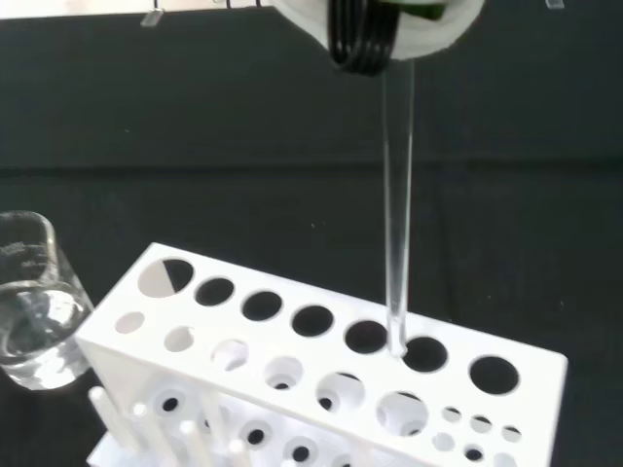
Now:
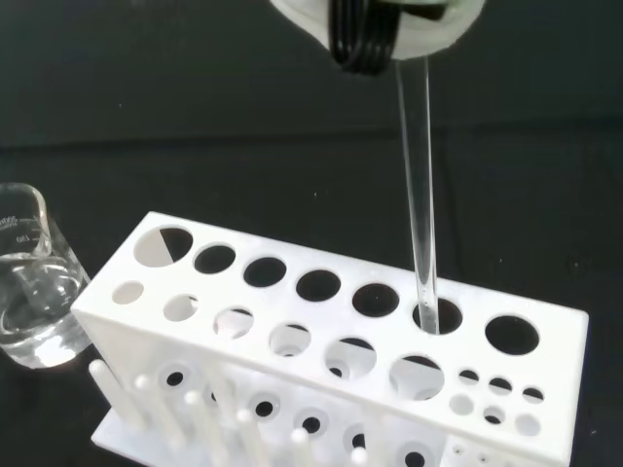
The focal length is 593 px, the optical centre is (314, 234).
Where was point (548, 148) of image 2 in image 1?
[538, 190]
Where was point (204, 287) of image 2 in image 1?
[204, 319]
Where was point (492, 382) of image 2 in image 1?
[473, 420]
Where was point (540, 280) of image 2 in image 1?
[526, 319]
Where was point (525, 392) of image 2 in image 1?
[504, 431]
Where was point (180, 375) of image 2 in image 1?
[176, 400]
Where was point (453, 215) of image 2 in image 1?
[444, 252]
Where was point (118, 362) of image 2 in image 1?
[116, 388]
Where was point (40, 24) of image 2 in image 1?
[52, 51]
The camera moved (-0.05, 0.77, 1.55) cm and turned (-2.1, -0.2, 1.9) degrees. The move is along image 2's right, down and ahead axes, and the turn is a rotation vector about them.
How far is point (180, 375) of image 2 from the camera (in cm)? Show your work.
In image 1: (176, 400)
Lens distortion: small
Without the rotation = (176, 400) rotated by (2.1, 0.2, -1.9) degrees = (185, 381)
Disparity in y = 381 − 375 = 6 px, too small to triangulate
Depth ≈ 35.9 cm
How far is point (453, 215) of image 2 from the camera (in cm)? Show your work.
In image 1: (444, 252)
Lens distortion: small
Without the rotation = (444, 252) rotated by (2.1, 0.2, -1.9) degrees = (446, 226)
Disparity in y = 226 − 215 = 11 px
Pixels from centre = 226 − 234 = -8 px
Depth = (focal length × move down − pixels from centre × move ahead) ÷ disparity = (593 × 0.77 − (-8) × 1.55) ÷ 11 = (456.61 − (-12.4)) ÷ 11 = 469.01 ÷ 11 = 42.6 cm
